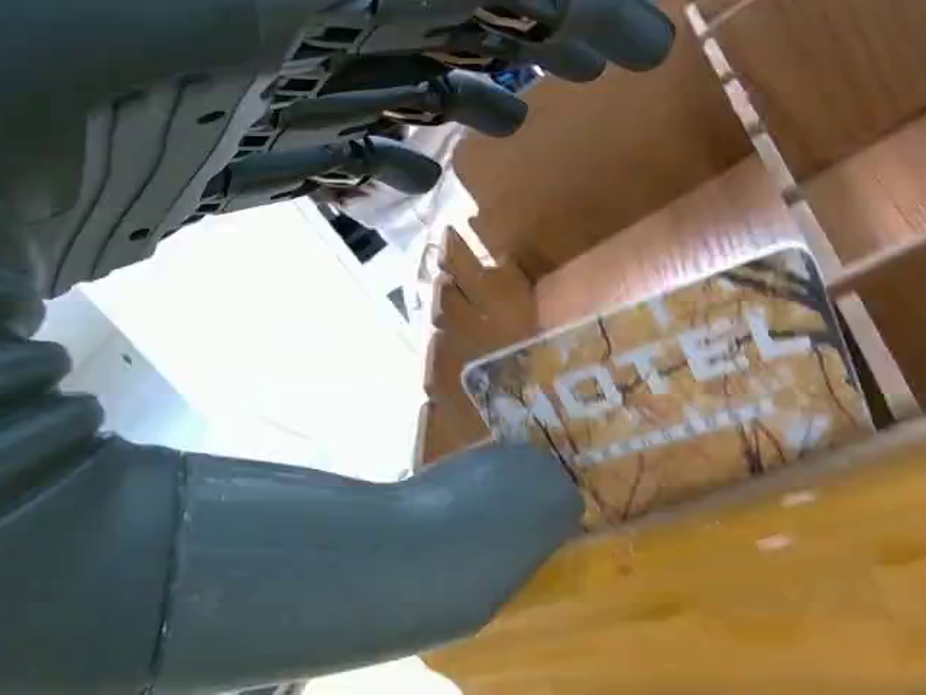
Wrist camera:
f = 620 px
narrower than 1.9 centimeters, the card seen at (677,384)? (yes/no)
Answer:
no
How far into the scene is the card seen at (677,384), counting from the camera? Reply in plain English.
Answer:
Depth: 9.1 centimeters.
